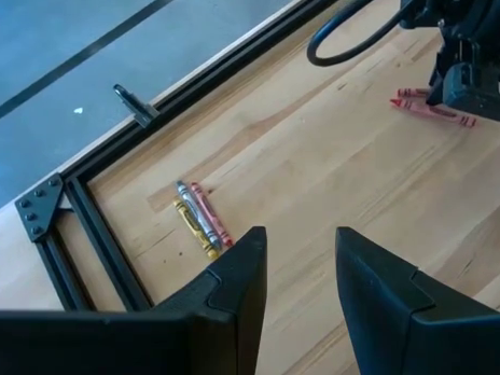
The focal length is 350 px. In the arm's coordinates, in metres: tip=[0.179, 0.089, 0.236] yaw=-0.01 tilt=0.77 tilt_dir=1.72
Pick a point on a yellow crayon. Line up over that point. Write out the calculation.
Yellow crayon: at (180, 207)
Spot straight below the gripper: (322, 306)
Offset right in the picture ~ -0.151 m
Offset up in the picture ~ 0.105 m
Picture right, in the arm's axes = (cos(yaw), sin(yaw)) = (cos(-0.01), sin(-0.01)) = (1.000, -0.010)
Picture up, in the arm's axes = (-sin(yaw), cos(yaw)) = (0.010, 1.000)
Move = offset right * picture right + offset up * picture up = -0.151 * (1.000, -0.010) + 0.105 * (0.010, 1.000) = (-0.150, 0.107) m
Goal = tip + move = (0.179, 0.089) + (-0.150, 0.107) = (0.029, 0.196) m
Distance to move = sqrt((-0.150)**2 + 0.107**2) = 0.184 m
Lined up before moving (within 0.02 m)? 0.184 >= 0.02, so no
